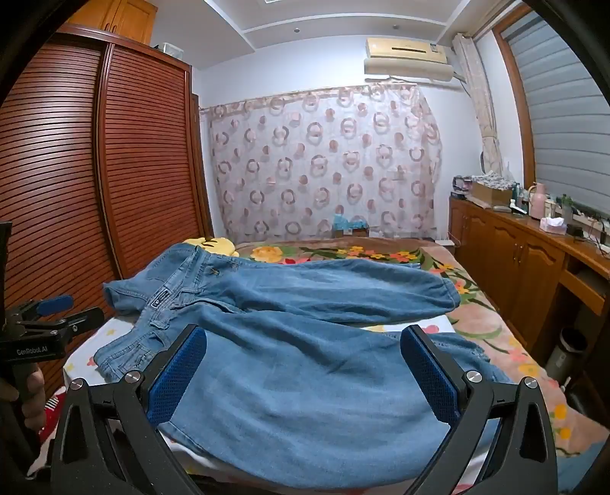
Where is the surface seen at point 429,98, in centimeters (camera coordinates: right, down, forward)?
(113.9, -146.6, 168.6)

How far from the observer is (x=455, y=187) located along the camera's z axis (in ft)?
6.097

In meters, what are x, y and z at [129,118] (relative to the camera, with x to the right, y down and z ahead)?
(-0.874, -0.703, 0.845)

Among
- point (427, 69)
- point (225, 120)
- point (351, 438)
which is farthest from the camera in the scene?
point (225, 120)

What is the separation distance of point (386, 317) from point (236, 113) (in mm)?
2317

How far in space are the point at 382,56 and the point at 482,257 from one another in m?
1.780

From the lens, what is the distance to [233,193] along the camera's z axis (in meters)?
2.220

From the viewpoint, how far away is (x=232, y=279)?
54.5cm

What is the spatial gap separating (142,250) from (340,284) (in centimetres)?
99.3

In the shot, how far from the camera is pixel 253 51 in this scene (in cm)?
178.5

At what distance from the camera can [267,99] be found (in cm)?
191.1

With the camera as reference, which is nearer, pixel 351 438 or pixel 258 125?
pixel 351 438

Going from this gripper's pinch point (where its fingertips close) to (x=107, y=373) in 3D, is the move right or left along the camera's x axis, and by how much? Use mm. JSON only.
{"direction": "left", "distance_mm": 293}

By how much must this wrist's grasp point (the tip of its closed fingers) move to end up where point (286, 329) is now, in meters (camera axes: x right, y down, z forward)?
(-0.027, 0.063, 0.205)

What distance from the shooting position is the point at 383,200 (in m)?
2.045

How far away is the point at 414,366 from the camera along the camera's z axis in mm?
94

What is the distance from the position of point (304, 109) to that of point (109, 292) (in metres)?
2.076

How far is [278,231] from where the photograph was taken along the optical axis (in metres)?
2.266

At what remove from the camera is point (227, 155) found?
211.2cm

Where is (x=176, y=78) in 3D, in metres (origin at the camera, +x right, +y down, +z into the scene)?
(-0.843, -1.184, 1.126)

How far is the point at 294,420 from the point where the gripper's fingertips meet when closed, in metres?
0.147

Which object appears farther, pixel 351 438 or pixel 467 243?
pixel 467 243

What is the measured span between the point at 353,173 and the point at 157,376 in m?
2.153

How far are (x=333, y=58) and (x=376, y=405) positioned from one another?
2.529m

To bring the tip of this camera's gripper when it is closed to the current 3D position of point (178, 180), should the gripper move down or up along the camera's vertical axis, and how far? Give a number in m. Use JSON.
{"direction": "up", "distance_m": 0.507}

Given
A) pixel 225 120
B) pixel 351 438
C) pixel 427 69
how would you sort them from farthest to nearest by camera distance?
pixel 225 120
pixel 427 69
pixel 351 438
